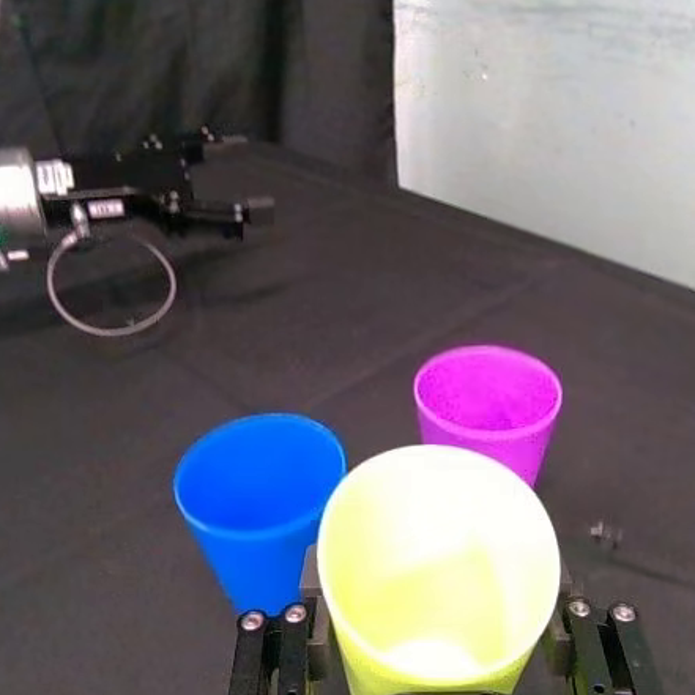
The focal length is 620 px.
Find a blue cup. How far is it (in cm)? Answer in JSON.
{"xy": [254, 483], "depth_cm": 26.8}
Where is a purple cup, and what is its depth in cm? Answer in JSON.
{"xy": [489, 399], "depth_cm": 31.3}
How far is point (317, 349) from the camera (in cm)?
44.8
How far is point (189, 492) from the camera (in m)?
0.23
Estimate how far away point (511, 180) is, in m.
0.93
